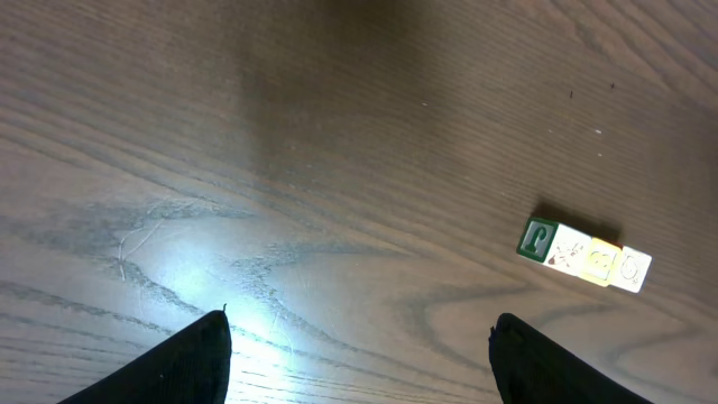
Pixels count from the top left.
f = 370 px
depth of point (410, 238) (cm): 24.8
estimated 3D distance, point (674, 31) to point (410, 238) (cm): 26.6
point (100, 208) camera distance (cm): 20.1
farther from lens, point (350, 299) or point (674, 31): point (674, 31)
